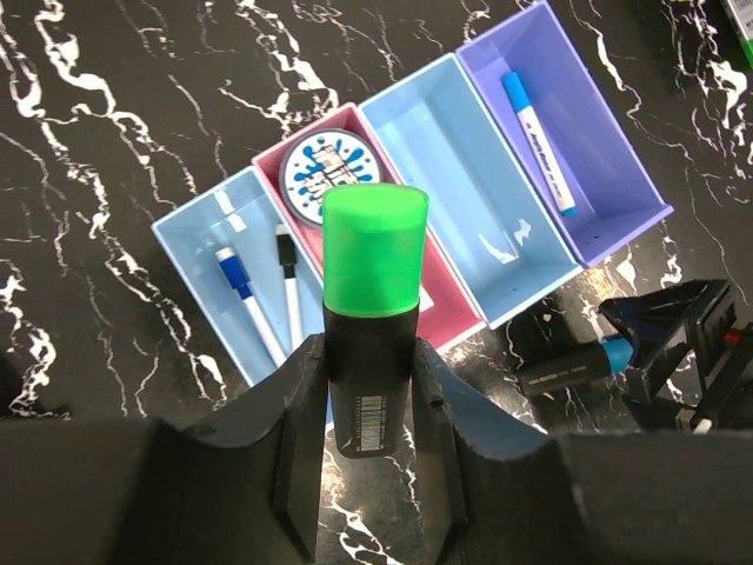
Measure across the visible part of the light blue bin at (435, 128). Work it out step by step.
Physical size ≈ 16.8 cm
Edges: (405, 79), (537, 300)
Size in the image = √((537 − 405)² + (300 − 79)²) = 257 px
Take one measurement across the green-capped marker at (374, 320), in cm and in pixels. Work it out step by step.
Physical size ≈ 2.5 cm
Edges: (325, 320), (417, 320)
Size in the image = 417 − 325 = 92 px
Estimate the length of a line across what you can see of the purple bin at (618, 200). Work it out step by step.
Physical size ≈ 16.7 cm
Edges: (498, 24), (629, 241)
Size in the image = √((629 − 498)² + (241 − 24)²) = 253 px
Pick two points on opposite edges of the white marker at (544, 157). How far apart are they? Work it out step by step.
Physical size ≈ 12.3 cm
Edges: (508, 74), (571, 216)
Size in the image = √((571 − 508)² + (216 − 74)²) = 155 px
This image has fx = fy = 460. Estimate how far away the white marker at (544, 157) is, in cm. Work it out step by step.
Distance from the camera = focal length × physical size ÷ size in the image = 460 × 12.3 ÷ 155 = 36.5 cm
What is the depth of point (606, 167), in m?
0.339
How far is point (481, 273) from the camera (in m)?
0.370
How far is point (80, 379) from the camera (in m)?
0.347
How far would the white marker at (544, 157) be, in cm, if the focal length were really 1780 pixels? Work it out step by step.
Distance from the camera = focal length × physical size ÷ size in the image = 1780 × 12.3 ÷ 155 = 141.3 cm
